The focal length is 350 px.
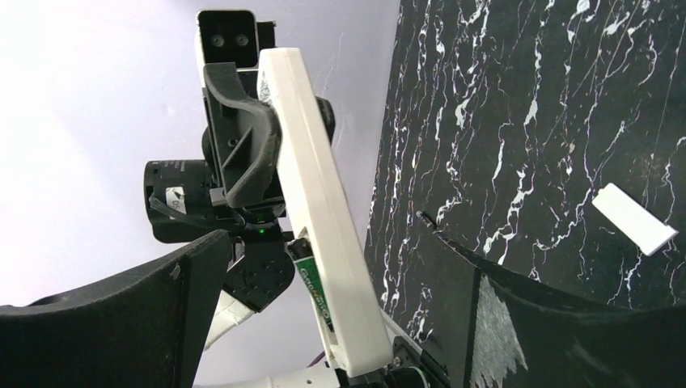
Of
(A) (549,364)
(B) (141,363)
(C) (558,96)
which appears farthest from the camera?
(C) (558,96)

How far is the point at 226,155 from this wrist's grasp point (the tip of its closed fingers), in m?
0.106

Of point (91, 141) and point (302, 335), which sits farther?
point (302, 335)

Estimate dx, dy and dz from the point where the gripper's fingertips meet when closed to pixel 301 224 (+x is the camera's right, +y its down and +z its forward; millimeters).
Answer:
(-11, -6, 7)

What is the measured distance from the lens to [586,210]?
0.319 meters

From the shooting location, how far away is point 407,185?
2.050 feet

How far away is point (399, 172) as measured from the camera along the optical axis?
660mm

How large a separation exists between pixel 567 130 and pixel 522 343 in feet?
1.135

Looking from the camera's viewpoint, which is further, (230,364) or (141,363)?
(230,364)

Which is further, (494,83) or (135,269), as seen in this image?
(494,83)

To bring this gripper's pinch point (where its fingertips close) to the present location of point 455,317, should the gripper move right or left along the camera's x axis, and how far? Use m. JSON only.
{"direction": "right", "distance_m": 0.043}

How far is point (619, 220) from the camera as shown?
0.959ft

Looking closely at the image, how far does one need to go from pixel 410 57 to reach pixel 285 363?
68.9cm

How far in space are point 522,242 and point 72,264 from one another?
2.352ft

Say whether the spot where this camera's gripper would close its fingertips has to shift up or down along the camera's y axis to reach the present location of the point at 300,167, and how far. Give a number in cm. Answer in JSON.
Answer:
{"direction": "up", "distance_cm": 3.0}

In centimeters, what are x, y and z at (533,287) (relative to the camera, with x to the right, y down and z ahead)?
(4.6, 2.2, 8.5)

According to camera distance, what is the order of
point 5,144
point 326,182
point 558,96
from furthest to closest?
point 5,144 → point 558,96 → point 326,182

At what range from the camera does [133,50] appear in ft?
1.961

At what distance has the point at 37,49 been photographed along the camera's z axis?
21.90 inches

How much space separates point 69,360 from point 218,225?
24.4 cm

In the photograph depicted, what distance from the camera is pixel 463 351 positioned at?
0.335 ft

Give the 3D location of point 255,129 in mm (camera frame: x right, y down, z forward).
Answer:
(-45, -35, 179)

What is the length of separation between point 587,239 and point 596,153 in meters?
0.078

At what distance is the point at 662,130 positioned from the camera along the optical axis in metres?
0.271

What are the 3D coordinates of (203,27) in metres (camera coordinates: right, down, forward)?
(-0.101, -0.123, 0.251)

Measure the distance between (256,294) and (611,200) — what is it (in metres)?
0.328

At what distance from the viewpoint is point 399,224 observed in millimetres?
640
